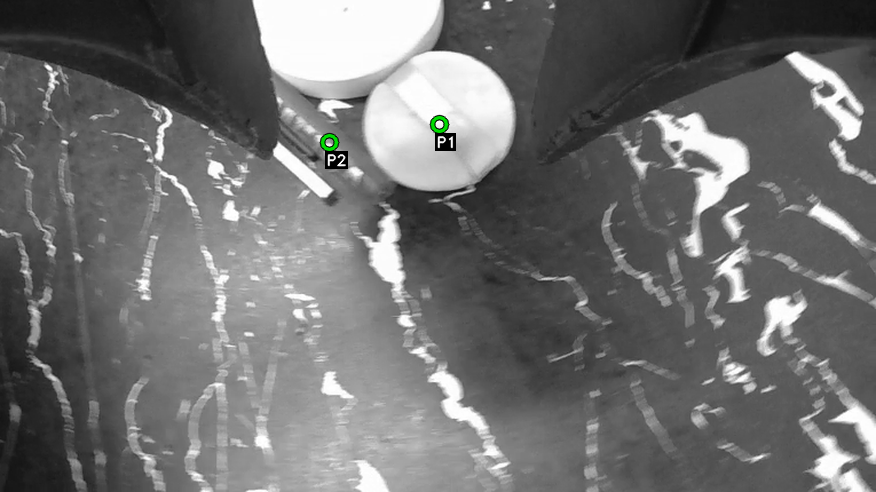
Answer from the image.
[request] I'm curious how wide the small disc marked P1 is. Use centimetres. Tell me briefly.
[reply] About 5.9cm.
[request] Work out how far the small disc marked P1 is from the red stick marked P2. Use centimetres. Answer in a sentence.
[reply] They're about 4.3cm apart.
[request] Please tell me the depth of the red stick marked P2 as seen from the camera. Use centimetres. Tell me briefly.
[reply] Maybe 19.6cm.
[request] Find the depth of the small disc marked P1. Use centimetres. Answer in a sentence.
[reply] The camera is 19.0cm from the small disc marked P1.
